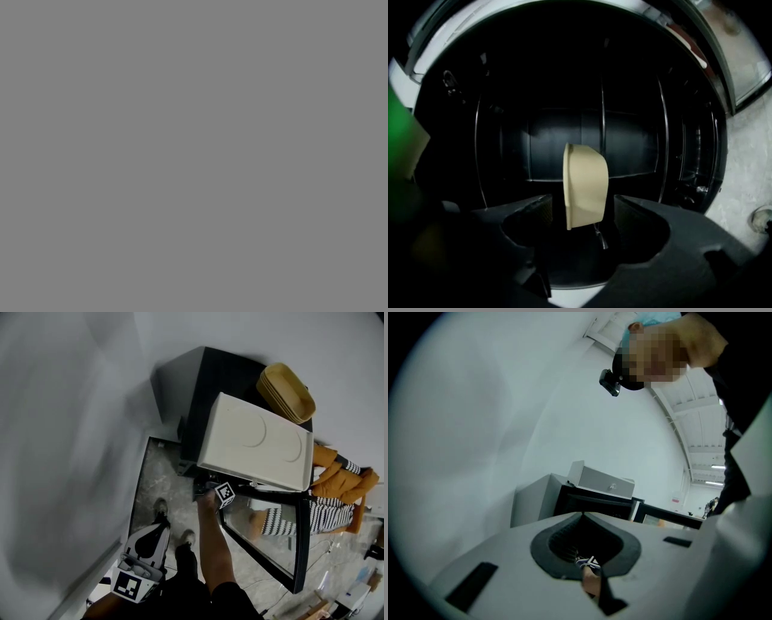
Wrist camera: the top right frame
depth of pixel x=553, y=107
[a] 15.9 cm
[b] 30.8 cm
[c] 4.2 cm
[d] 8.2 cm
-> b
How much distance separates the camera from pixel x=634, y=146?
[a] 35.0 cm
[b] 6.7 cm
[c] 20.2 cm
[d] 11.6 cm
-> a
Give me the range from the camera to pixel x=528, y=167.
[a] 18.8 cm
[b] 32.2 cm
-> b
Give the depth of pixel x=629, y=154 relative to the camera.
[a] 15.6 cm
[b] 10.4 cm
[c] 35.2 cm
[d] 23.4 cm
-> c
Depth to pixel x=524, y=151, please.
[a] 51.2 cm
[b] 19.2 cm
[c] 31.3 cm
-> c
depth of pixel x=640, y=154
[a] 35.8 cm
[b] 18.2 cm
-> a
